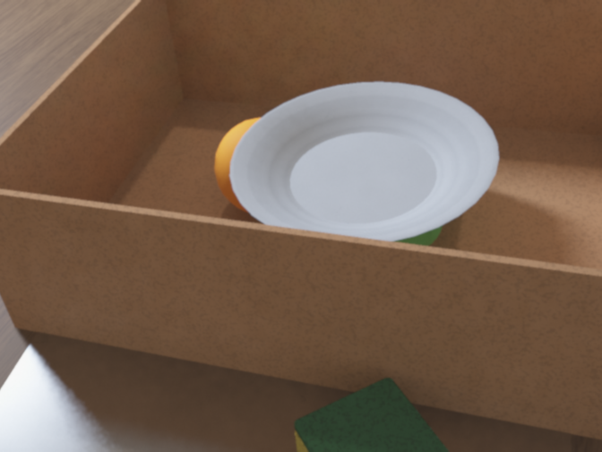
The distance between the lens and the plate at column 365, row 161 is forty-nine centimetres.
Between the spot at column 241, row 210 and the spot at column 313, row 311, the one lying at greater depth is the spot at column 241, row 210.
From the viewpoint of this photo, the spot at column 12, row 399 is forty-six centimetres away.
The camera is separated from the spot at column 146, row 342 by forty-seven centimetres.
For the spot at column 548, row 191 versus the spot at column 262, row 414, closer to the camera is the spot at column 262, row 414.
